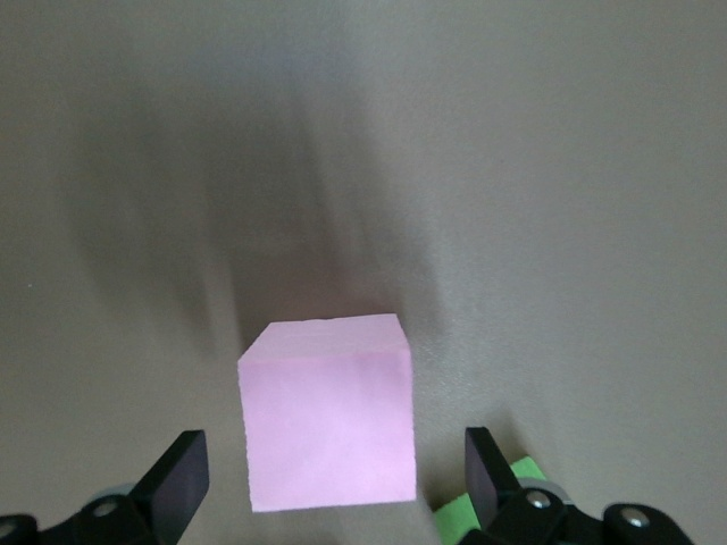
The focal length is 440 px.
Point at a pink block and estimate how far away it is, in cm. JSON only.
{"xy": [324, 383], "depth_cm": 15.2}
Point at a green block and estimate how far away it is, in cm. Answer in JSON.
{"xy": [456, 519], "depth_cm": 21.8}
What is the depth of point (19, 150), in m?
0.197
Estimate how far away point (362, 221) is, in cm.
20.7
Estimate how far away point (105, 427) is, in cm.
21.4
